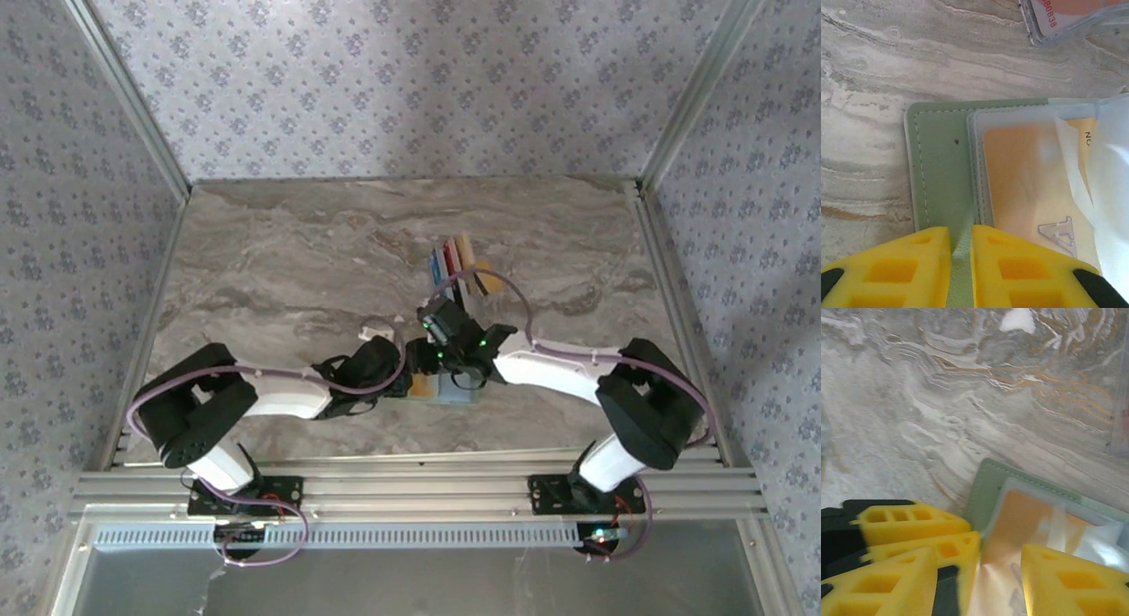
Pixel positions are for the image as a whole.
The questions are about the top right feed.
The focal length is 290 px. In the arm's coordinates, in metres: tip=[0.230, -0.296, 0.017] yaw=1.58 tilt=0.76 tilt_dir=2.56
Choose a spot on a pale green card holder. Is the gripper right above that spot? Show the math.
Pale green card holder: pixel (936, 168)
Spot straight below the gripper: (955, 239)
Error right in the image ≈ -0.007 m
Error up in the image ≈ 0.024 m
Image right, in the arm's axes = (cos(yaw), sin(yaw)) = (cos(1.58), sin(1.58)) = (-0.009, 1.000)
Image up, in the arm's axes = (-sin(yaw), cos(yaw)) = (-1.000, -0.009)
Move = error right × image right + error up × image up = -0.007 × (-0.009, 1.000) + 0.024 × (-1.000, -0.009) = (-0.024, -0.007) m
Target = tip + move = (0.230, -0.296) + (-0.024, -0.007) = (0.206, -0.303) m
Length of the move = √((-0.024)² + (-0.007)²) = 0.025 m
Lined up (within 0.02 m)? 0.025 ≥ 0.02, so no
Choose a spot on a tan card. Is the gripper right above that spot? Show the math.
Tan card: pixel (1023, 176)
Spot straight below the gripper: (955, 239)
Error right in the image ≈ 0.025 m
Error up in the image ≈ 0.021 m
Image right, in the arm's axes = (cos(yaw), sin(yaw)) = (cos(1.58), sin(1.58)) = (-0.009, 1.000)
Image up, in the arm's axes = (-sin(yaw), cos(yaw)) = (-1.000, -0.009)
Move = error right × image right + error up × image up = 0.025 × (-0.009, 1.000) + 0.021 × (-1.000, -0.009) = (-0.021, 0.025) m
Target = tip + move = (0.230, -0.296) + (-0.021, 0.025) = (0.209, -0.271) m
Length of the move = √((-0.021)² + 0.025²) = 0.033 m
Lined up (within 0.02 m)? 0.033 ≥ 0.02, so no
